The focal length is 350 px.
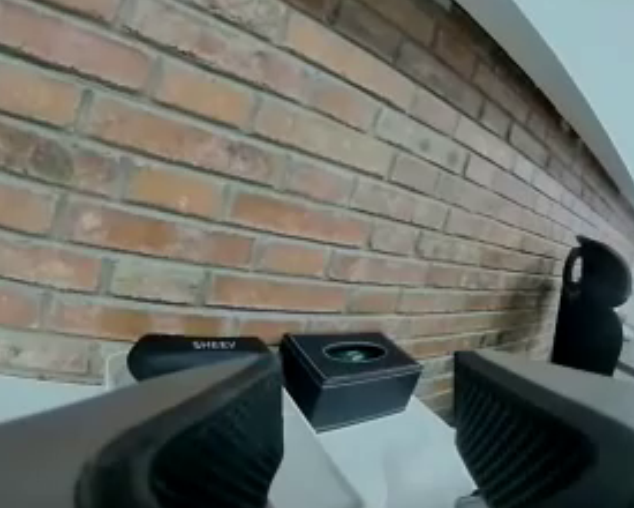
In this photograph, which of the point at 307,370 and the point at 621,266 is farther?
the point at 621,266

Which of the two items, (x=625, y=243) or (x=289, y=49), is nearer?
(x=289, y=49)

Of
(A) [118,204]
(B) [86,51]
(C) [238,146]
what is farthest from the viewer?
(C) [238,146]

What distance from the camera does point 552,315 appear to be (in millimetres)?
1169

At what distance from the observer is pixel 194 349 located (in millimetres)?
355

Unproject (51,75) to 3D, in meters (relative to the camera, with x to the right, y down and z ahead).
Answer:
(-0.276, -0.166, 0.284)

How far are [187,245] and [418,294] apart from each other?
45.2 centimetres

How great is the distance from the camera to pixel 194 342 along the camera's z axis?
1.186 feet

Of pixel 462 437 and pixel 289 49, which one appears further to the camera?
pixel 289 49

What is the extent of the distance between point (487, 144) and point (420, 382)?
22.57 inches

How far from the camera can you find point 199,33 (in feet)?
1.094

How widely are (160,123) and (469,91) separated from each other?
52.2 cm

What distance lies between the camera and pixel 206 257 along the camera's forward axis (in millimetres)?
443

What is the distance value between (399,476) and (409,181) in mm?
448

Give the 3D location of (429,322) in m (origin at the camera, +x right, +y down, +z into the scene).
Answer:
(0.242, 0.154, 0.738)

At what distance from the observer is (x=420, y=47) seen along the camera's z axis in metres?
0.469

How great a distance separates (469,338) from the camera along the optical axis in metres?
0.859

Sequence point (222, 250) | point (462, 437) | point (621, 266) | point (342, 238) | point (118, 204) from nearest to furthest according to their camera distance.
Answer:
1. point (462, 437)
2. point (118, 204)
3. point (222, 250)
4. point (342, 238)
5. point (621, 266)

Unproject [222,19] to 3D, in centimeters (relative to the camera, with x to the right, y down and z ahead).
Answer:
(-11.6, -26.0, 33.7)

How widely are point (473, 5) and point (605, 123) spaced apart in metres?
0.523

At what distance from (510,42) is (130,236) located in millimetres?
652

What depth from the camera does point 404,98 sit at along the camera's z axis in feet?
1.618

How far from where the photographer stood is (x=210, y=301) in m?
0.467
